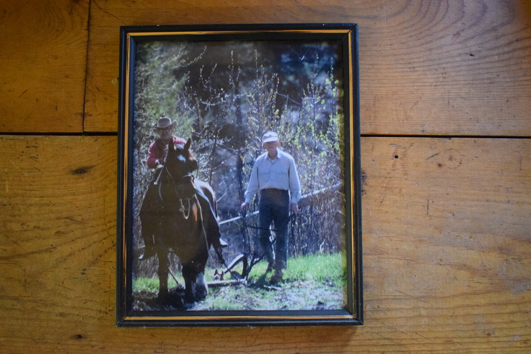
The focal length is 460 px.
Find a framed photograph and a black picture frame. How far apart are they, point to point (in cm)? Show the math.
Framed photograph: at (238, 175), depth ≈ 43.1 cm
Black picture frame: at (196, 79), depth ≈ 43.8 cm
Offset across the image ≈ 10.0 cm
Depth offset = 43.8 - 43.1 = 0.7 cm
Total distance = √(offset across the image² + depth offset²) = √(10.0² + 0.7²) = 10.0 cm
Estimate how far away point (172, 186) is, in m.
0.428
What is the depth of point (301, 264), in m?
0.428
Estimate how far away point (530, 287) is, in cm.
42.9
